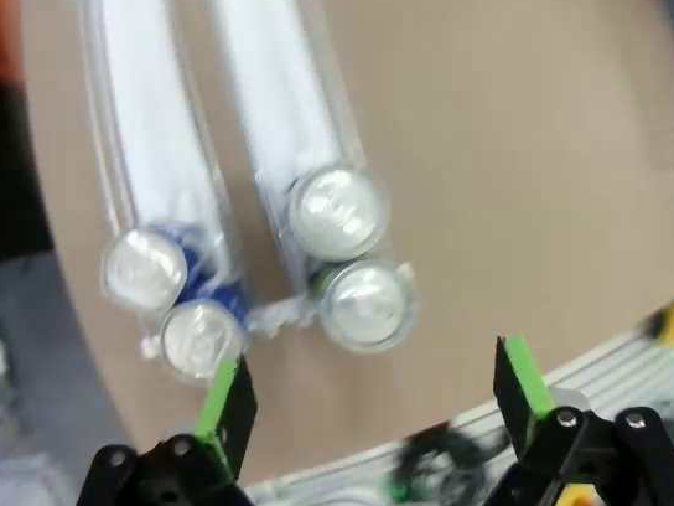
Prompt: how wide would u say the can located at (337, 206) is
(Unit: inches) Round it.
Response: Approximately 2 inches

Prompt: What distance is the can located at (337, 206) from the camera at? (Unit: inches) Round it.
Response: Approximately 10 inches

